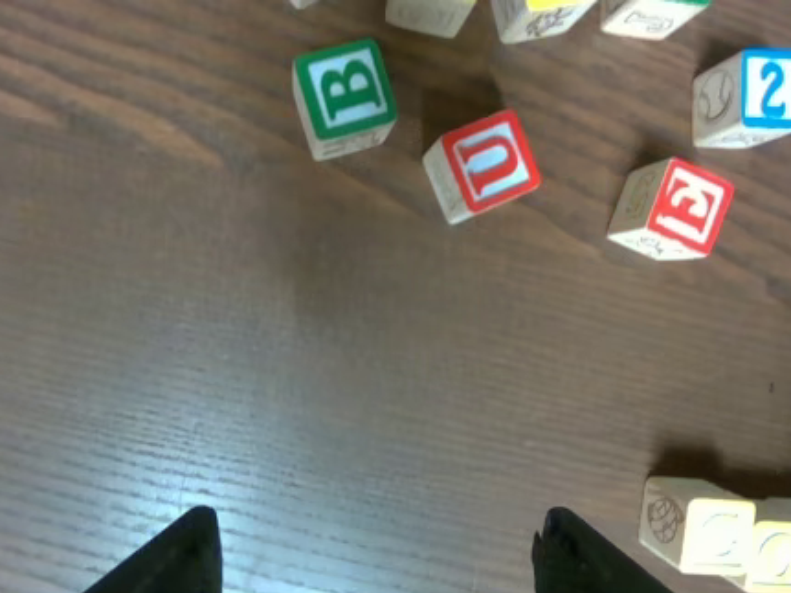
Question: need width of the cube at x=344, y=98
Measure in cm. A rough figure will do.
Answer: 3 cm

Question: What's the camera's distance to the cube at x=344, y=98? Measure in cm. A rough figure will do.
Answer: 21 cm

